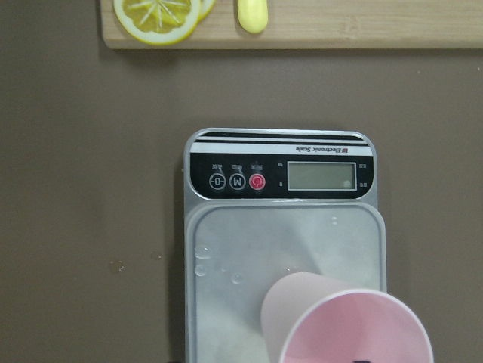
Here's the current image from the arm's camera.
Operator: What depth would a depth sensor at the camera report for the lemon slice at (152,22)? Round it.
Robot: Roughly 24cm.
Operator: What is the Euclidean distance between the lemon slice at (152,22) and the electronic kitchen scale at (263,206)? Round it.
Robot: Approximately 15cm.
